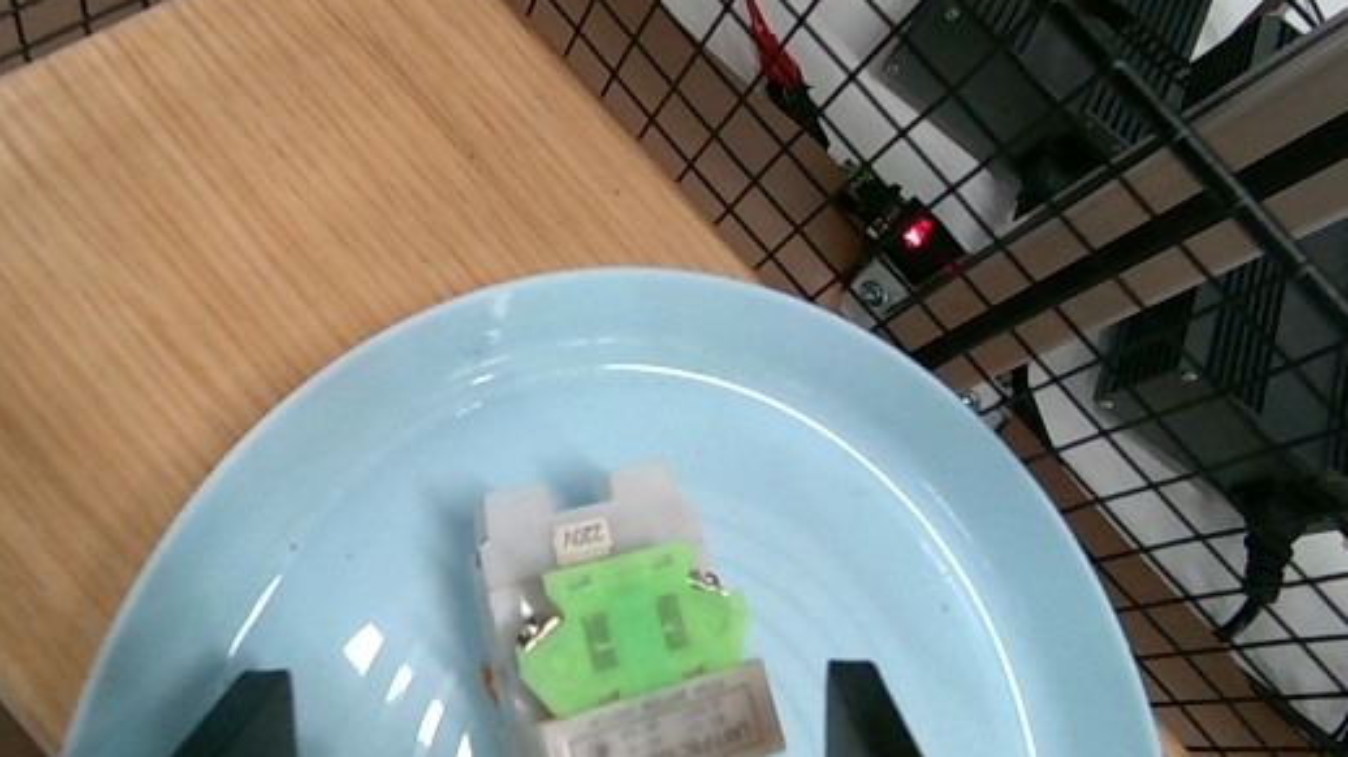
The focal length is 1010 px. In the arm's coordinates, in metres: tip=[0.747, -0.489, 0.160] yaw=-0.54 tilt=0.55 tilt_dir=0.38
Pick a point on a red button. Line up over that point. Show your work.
Red button: at (633, 682)
Spot straight below the gripper: (564, 696)
Gap right in the picture ≈ 0.003 m
Gap up in the picture ≈ 0.002 m
Picture right, in the arm's axes = (cos(yaw), sin(yaw)) = (cos(-0.54), sin(-0.54)) = (0.858, -0.514)
Picture up, in the arm's axes = (-sin(yaw), cos(yaw)) = (0.514, 0.858)
Move = gap right × picture right + gap up × picture up = 0.003 × (0.858, -0.514) + 0.002 × (0.514, 0.858) = (0.004, 0.000) m
Goal = tip + move = (0.747, -0.489) + (0.004, 0.000) = (0.751, -0.489) m
Length of the move = √(0.004² + 0.000²) = 0.004 m
Lined up before the move (within 0.02 m)? 0.004 < 0.02, so yes
